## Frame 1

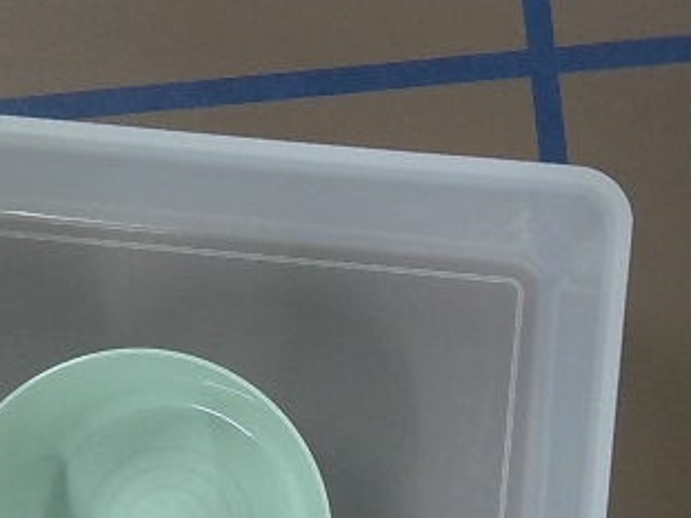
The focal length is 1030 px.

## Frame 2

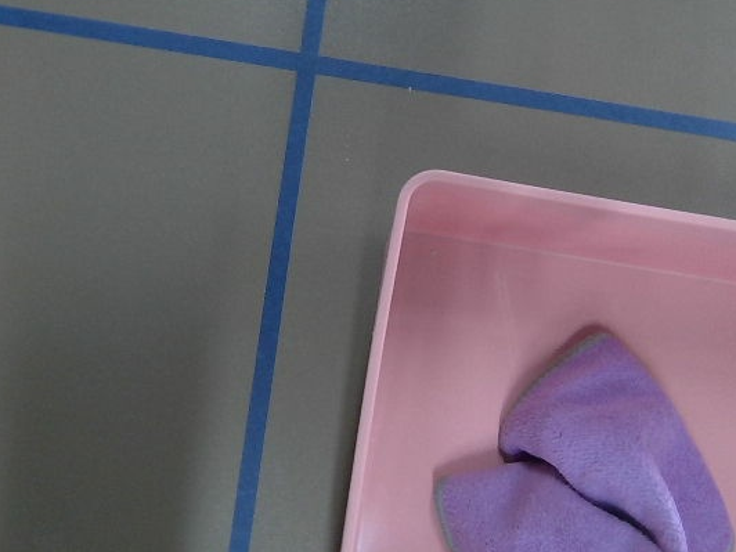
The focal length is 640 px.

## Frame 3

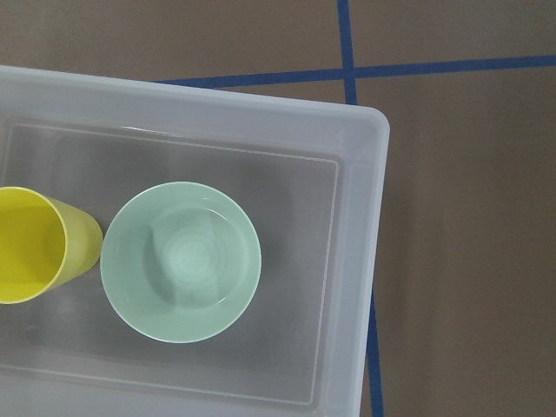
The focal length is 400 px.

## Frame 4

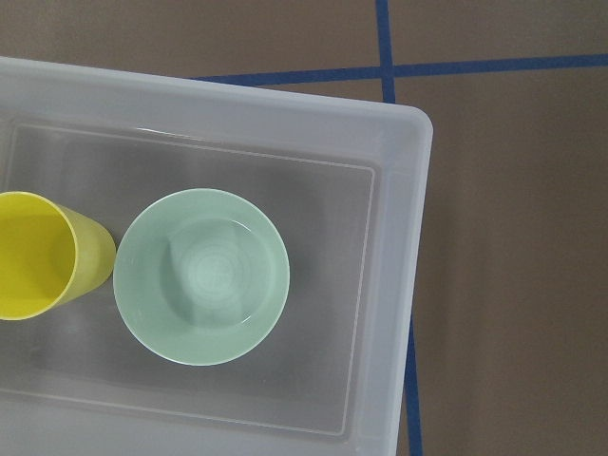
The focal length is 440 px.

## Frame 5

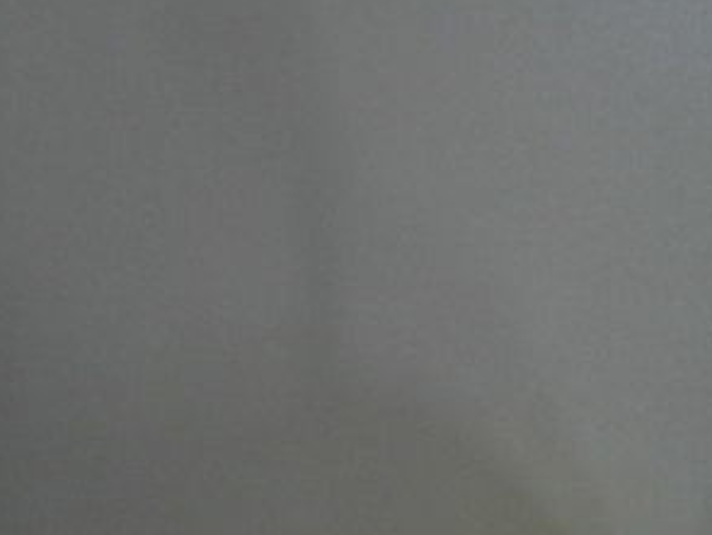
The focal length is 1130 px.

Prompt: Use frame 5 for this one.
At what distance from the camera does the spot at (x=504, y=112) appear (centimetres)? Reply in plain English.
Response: Around 23.7 centimetres.

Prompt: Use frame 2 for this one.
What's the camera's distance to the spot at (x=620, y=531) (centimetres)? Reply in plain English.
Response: Roughly 29.5 centimetres.

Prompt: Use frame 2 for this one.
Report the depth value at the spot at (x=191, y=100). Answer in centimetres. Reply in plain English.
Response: Approximately 33.7 centimetres.

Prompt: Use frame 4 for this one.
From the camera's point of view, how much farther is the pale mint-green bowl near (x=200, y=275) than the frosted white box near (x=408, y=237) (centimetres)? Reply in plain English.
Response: Roughly 9.0 centimetres.

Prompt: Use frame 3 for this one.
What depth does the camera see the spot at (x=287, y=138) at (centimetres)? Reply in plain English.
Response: Its depth is about 32.9 centimetres.

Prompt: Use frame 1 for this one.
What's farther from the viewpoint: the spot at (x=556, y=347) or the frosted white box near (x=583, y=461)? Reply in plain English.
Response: The spot at (x=556, y=347) lies farther out.

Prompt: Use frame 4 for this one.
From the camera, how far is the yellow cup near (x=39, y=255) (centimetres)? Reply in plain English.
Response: The yellow cup near (x=39, y=255) sits about 32.7 centimetres away.

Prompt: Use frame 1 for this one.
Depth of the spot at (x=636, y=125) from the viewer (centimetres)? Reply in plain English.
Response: I'd say 36.9 centimetres.

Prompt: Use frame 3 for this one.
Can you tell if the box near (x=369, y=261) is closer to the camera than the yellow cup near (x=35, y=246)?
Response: Yes

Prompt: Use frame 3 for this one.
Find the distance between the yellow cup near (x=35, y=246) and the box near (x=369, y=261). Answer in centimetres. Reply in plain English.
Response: My estimate is 26.7 centimetres.

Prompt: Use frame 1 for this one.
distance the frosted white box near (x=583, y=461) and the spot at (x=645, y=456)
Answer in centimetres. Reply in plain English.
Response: Looks like 9.5 centimetres.

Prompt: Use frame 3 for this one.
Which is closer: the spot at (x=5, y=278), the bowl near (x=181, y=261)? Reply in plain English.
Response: That's the spot at (x=5, y=278).

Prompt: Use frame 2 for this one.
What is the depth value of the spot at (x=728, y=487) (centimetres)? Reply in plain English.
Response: The depth is 35.3 centimetres.

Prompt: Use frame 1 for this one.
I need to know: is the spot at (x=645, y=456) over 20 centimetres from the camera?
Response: Yes

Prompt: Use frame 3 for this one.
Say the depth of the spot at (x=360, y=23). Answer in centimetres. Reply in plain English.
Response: Maybe 36.1 centimetres.

